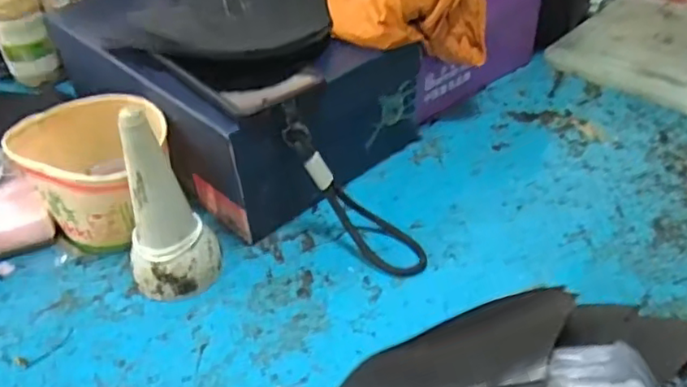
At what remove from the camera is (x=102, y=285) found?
1.610ft

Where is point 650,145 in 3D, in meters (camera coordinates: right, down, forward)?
(0.292, -0.046, 0.586)

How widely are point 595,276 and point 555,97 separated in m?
0.257

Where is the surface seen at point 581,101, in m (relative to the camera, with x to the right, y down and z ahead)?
(0.251, -0.098, 0.653)

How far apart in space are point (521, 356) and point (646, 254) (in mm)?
197

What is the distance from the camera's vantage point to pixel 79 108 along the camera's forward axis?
0.523 meters

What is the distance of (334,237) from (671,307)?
25.7cm

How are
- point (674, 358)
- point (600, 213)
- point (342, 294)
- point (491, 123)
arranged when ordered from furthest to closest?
point (491, 123)
point (600, 213)
point (342, 294)
point (674, 358)

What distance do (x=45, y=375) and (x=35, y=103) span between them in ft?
1.365

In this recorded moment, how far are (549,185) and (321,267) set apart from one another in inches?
8.62

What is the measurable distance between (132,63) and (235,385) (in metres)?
0.298

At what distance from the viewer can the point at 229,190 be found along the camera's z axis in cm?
48.7

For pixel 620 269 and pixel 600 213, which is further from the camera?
pixel 600 213

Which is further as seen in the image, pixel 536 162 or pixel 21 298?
pixel 536 162

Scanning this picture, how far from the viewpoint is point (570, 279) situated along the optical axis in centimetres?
46.3

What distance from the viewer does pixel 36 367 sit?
1.422 feet

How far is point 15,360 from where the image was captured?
1.437 ft

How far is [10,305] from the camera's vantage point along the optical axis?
48.1cm

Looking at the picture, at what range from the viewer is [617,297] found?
0.449m

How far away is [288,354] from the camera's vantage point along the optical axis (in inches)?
16.87

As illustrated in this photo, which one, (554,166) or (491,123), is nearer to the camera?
(554,166)

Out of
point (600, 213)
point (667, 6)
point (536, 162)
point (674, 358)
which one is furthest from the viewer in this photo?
point (667, 6)

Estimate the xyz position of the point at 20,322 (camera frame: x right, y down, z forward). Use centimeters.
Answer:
(-24.4, 9.7, 46.6)
